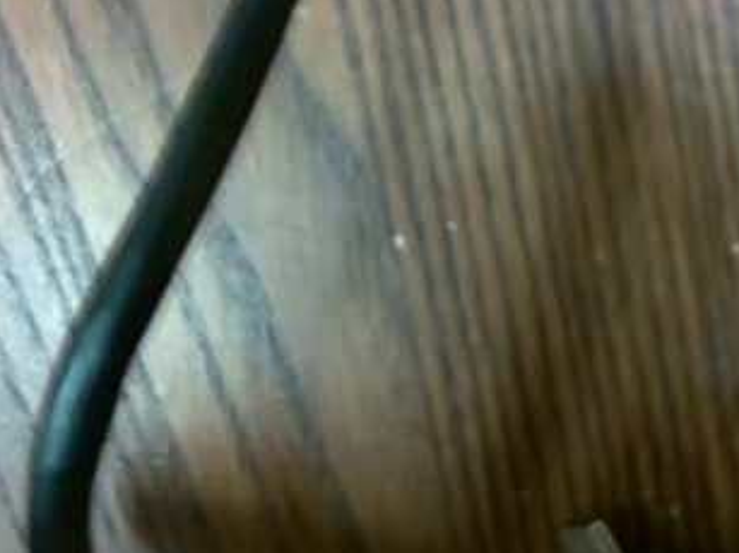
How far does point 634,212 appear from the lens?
0.315ft

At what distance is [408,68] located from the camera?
0.101 metres

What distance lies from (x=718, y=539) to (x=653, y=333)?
0.091 ft

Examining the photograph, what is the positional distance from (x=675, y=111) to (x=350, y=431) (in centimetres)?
5.8

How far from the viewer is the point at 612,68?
3.75 inches

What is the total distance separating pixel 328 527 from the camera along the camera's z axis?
108mm

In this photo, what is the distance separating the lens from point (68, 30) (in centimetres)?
11.0

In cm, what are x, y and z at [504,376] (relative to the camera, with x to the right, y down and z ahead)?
(1.8, 1.3, 10.1)

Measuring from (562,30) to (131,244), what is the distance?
0.064m

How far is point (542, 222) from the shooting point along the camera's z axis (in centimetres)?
9.8

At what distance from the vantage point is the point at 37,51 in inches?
4.40

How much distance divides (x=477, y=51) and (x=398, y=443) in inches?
2.05

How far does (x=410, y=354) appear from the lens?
10.4 cm

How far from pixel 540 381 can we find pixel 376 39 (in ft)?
0.160

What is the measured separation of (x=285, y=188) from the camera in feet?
0.346

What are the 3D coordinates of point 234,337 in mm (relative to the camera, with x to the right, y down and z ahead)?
(-19, 9, 109)

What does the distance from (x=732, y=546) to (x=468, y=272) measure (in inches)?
1.89

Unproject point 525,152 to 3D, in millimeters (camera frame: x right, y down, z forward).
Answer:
(20, -15, 98)
